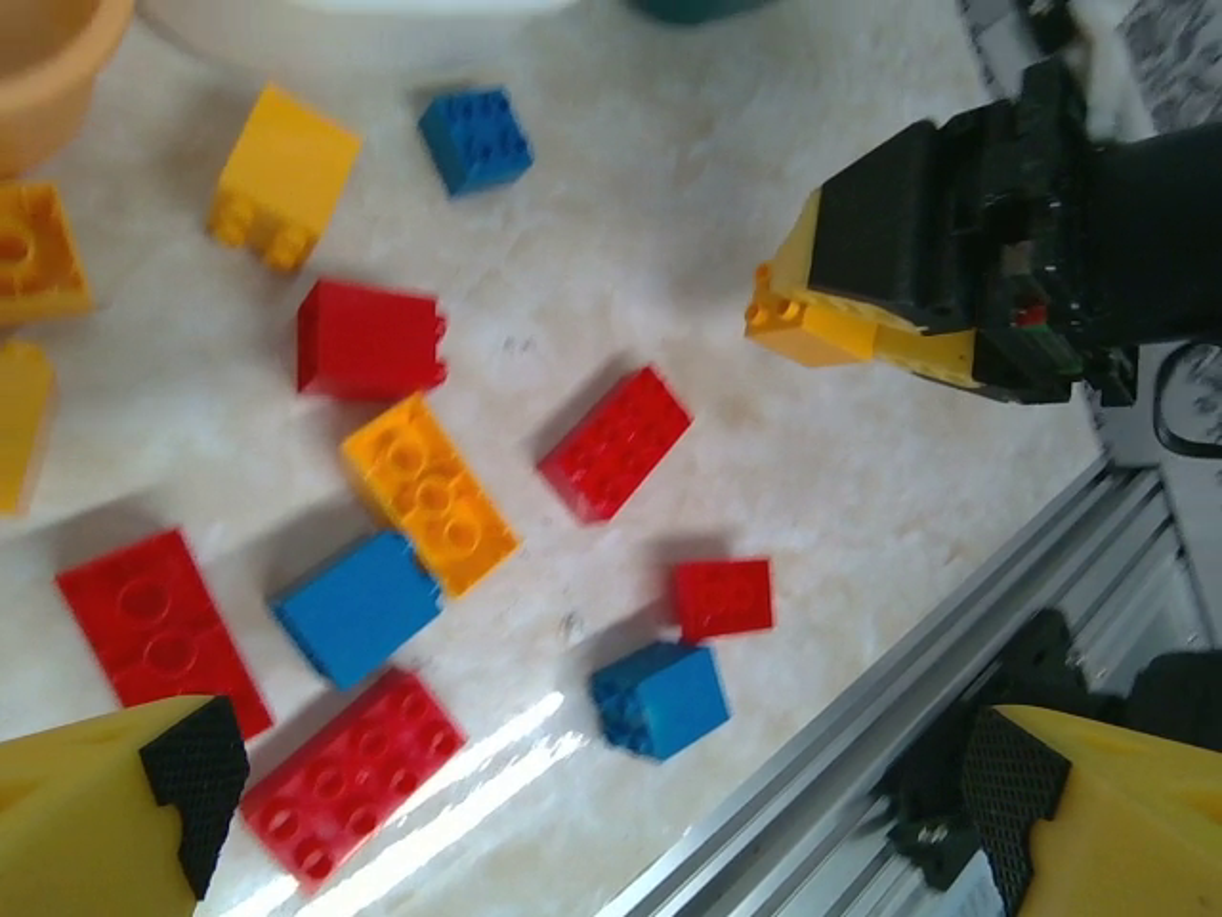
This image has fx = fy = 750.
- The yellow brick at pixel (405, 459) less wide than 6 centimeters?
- yes
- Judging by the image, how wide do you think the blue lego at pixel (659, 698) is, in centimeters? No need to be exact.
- 5 centimeters
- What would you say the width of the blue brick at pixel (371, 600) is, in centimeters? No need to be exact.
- 4 centimeters
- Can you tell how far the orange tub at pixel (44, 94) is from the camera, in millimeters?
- 167 millimeters
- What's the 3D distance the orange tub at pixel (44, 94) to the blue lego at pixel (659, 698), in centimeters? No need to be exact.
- 25 centimeters
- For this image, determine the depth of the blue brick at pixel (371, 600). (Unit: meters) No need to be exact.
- 0.22 meters
